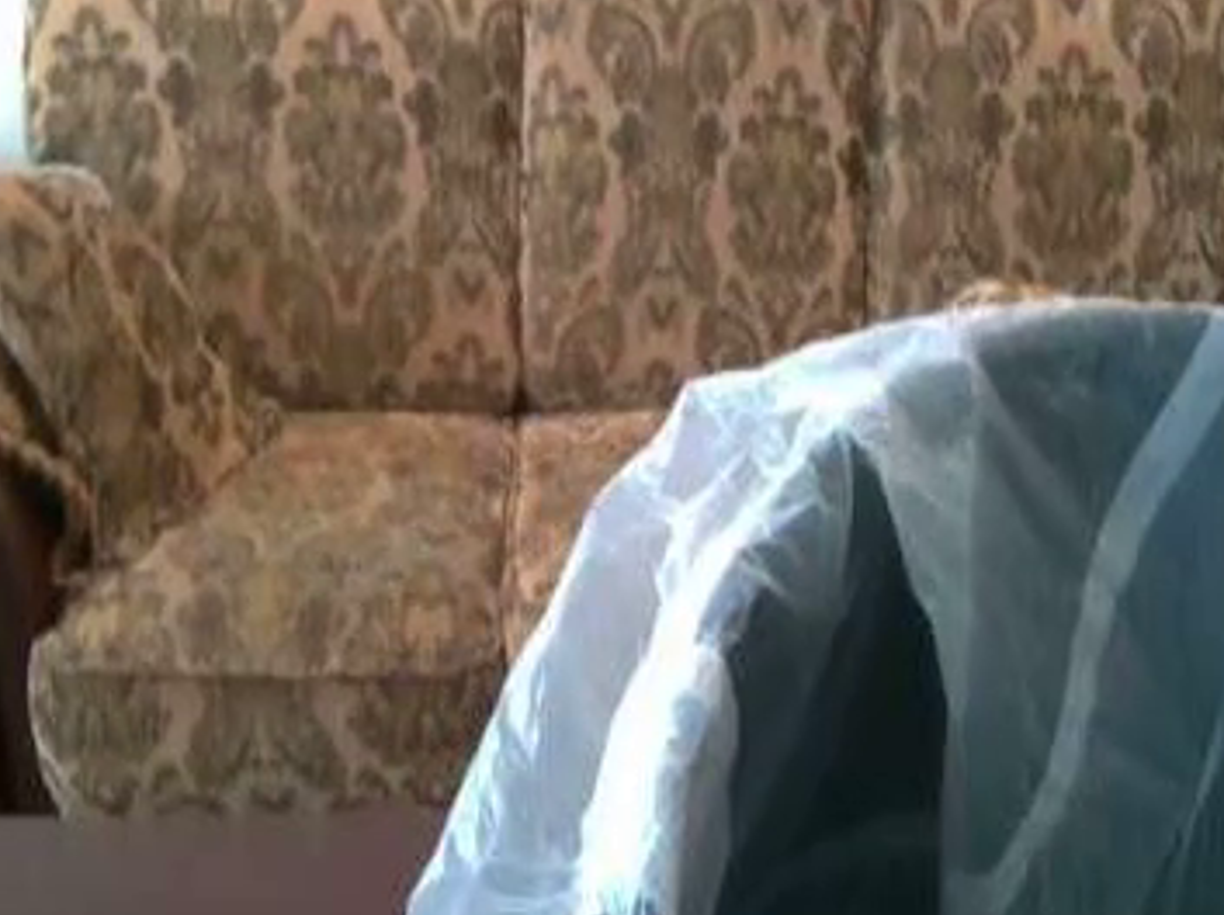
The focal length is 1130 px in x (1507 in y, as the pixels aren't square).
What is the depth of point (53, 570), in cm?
130.3
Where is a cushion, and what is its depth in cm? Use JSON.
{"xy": [296, 656], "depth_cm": 123.5}
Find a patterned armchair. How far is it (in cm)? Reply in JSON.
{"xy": [466, 199], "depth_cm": 172.5}
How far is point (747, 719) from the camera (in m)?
0.23
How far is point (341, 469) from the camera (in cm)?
154.4
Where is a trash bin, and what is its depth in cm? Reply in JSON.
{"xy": [1145, 698], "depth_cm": 25.3}
